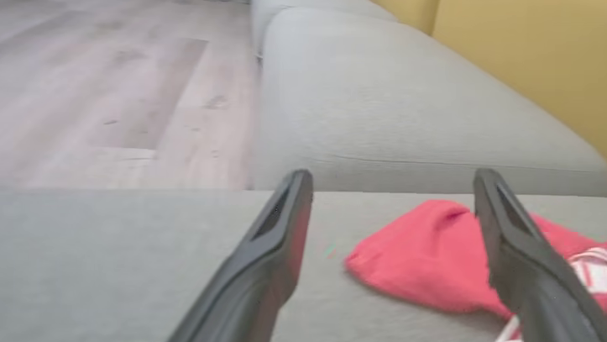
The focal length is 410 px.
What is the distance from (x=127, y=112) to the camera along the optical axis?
1351 millimetres

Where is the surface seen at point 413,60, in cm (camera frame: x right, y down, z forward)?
(24.2, -24.6, 87.4)

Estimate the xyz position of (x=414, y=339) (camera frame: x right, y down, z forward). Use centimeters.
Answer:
(6.0, 9.3, 22.1)

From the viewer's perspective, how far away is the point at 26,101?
1.338m

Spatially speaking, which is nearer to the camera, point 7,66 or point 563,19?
point 563,19

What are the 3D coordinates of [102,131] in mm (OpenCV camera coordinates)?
(-532, -109, 1228)

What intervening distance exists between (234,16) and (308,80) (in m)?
2.361

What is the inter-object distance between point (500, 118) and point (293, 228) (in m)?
0.652

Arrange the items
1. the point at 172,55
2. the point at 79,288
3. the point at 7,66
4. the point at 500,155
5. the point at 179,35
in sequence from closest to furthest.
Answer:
the point at 79,288, the point at 500,155, the point at 7,66, the point at 172,55, the point at 179,35

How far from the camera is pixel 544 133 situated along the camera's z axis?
62.4cm

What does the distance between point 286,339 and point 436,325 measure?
8.5cm

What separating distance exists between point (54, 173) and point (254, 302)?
1.101m

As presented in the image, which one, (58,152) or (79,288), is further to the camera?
(58,152)

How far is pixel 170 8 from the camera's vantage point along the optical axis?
2.774 meters

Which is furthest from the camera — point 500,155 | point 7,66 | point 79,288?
point 7,66

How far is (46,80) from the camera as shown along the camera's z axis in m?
1.501

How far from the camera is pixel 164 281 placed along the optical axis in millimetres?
257

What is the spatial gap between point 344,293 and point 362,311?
17mm

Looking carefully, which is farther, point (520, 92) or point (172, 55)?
point (172, 55)

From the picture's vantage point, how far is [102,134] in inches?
48.04

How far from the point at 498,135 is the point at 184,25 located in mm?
2197

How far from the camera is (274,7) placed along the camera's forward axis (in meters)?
1.573

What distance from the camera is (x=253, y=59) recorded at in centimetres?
203.0
